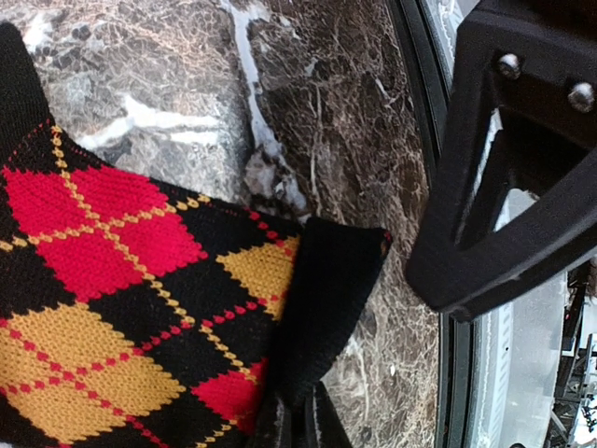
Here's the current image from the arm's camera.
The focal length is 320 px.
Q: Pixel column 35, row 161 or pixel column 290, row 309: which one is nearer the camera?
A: pixel column 35, row 161
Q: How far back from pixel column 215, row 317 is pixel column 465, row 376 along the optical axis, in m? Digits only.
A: 0.094
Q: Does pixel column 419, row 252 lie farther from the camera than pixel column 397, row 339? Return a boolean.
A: False
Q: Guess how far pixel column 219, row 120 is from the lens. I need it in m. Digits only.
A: 0.093
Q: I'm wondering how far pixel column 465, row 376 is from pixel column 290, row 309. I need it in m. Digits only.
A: 0.162
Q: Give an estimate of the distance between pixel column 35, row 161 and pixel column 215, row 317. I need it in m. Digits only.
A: 0.061
